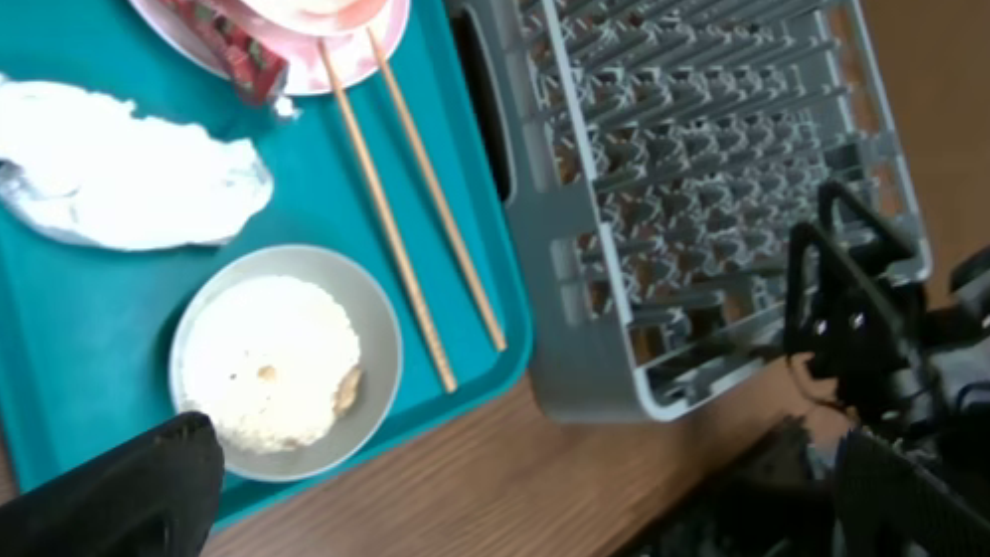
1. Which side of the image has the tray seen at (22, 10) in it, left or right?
left
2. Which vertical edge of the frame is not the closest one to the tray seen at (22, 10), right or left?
right
